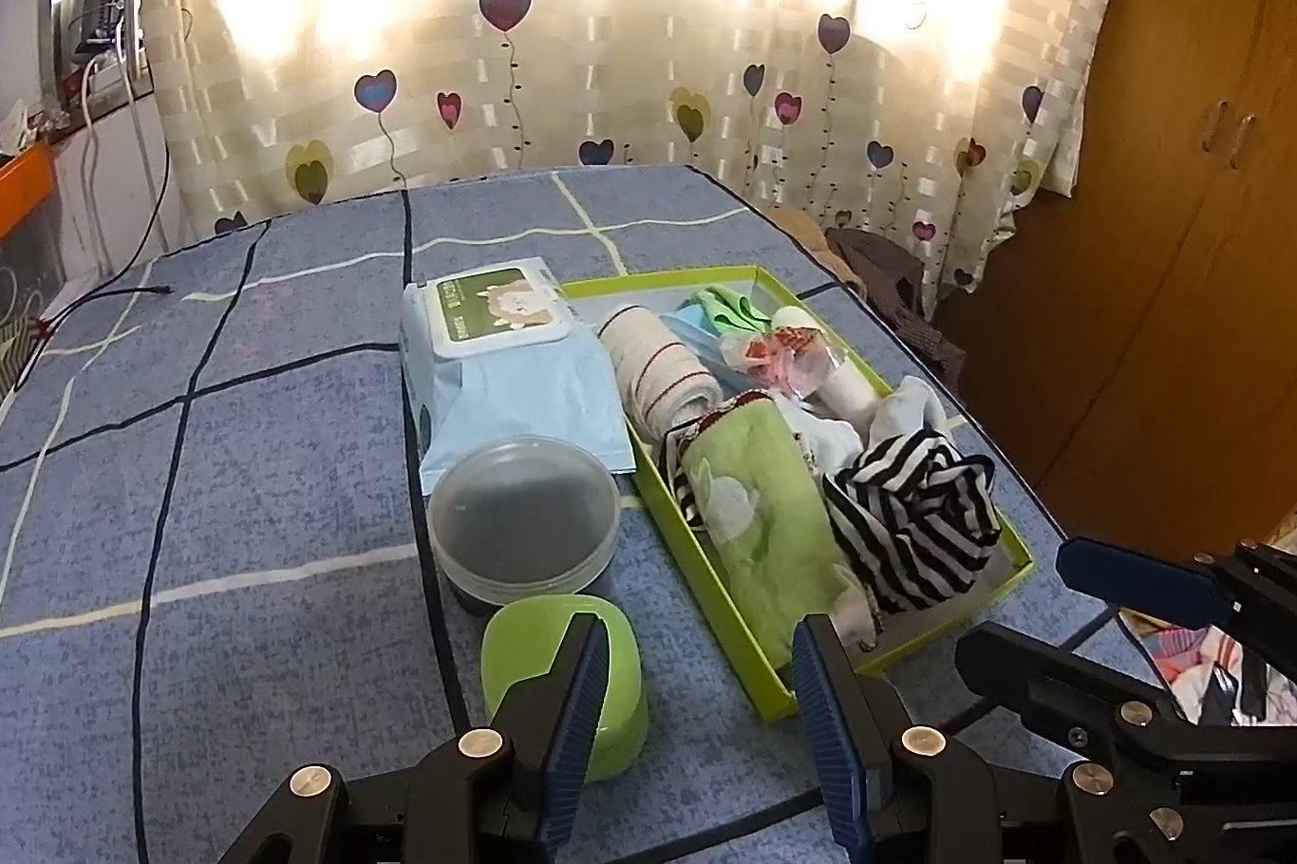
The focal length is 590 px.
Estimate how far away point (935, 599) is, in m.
0.227
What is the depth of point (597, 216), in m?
0.512
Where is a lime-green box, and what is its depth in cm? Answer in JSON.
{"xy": [595, 297], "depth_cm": 36.6}
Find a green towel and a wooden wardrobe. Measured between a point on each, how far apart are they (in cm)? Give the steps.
Green towel: pixel (785, 567), depth ≈ 21.2 cm
Wooden wardrobe: pixel (1175, 340), depth ≈ 67.6 cm
Difference across the image ≈ 78.0 cm
Depth difference = 67.6 − 21.2 = 46.4 cm
Distance = √(difference across the image² + depth difference²) = √(78.0² + 46.4²) = 90.8 cm
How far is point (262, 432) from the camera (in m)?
0.276
